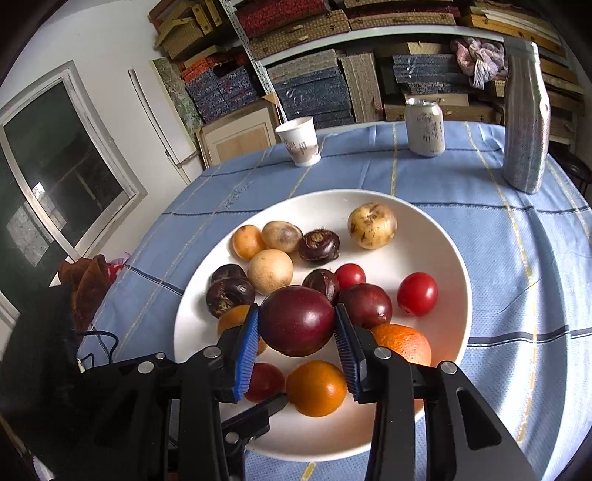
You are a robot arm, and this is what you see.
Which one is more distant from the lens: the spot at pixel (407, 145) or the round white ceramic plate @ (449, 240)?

the spot at pixel (407, 145)

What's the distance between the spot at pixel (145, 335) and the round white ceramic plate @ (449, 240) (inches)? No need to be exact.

about 15 in

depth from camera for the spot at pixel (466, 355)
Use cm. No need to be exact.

about 12 cm

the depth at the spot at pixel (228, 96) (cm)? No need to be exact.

about 118 cm

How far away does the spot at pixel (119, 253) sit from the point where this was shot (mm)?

about 1007 mm

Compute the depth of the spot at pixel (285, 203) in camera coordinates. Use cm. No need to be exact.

about 27 cm

